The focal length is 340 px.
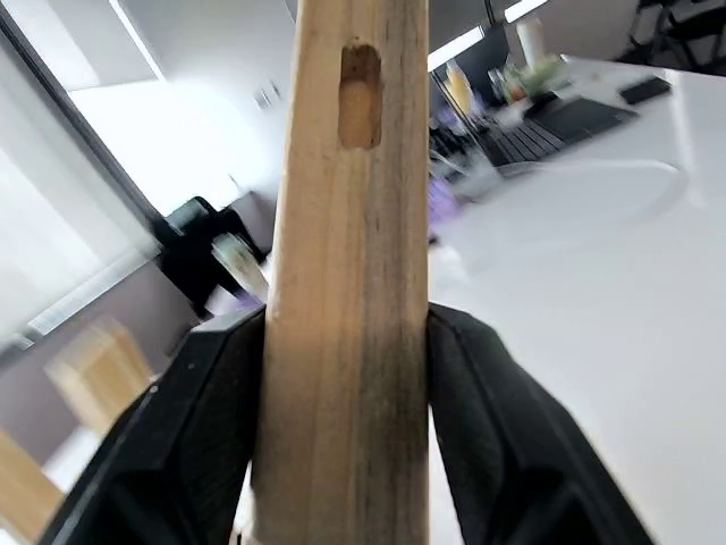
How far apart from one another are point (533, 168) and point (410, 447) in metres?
0.76

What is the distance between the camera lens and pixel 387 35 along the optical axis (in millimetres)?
99

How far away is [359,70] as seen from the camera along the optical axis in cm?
9.9

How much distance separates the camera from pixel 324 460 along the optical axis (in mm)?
77

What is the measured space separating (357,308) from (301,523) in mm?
49

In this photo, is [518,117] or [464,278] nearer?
[464,278]

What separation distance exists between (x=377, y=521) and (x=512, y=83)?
1400 mm

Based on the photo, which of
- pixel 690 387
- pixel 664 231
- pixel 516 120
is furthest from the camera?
pixel 516 120

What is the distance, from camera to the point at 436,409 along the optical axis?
0.272 feet

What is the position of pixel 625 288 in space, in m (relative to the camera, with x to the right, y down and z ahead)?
(0.268, -0.004, 0.338)

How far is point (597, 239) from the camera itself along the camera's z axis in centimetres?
42.7

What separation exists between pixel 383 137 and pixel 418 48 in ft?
0.10

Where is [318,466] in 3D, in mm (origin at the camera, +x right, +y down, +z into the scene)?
(-7, 38, 76)

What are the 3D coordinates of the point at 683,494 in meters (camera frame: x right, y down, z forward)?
(0.187, 0.114, 0.191)

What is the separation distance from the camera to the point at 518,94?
114.5cm

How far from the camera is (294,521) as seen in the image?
7.5cm

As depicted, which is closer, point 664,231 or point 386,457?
point 386,457

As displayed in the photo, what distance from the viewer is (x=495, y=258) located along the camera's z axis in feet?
1.68

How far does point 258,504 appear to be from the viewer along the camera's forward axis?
77mm

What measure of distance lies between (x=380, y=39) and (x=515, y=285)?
15.50 inches

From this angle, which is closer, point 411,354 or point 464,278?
point 411,354

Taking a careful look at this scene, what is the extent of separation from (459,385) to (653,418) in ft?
0.83

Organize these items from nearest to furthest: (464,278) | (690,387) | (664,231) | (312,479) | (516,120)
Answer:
(312,479), (690,387), (664,231), (464,278), (516,120)
